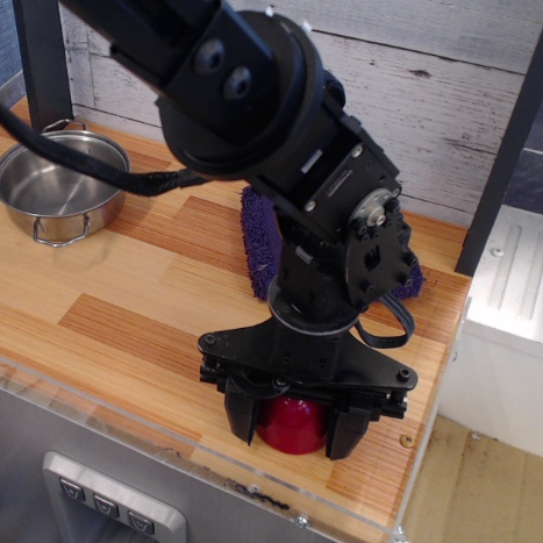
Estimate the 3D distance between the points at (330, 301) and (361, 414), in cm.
8.0
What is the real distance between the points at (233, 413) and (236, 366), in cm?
2.8
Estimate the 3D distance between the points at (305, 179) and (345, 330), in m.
0.090
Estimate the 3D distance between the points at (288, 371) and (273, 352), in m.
0.015
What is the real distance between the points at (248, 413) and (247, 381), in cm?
1.8
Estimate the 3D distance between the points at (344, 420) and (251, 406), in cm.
4.5
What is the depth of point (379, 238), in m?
0.257
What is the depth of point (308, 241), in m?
0.280
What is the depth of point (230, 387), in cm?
34.5
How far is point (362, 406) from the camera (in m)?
0.335
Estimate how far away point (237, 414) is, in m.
0.359
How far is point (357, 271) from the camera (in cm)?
26.2
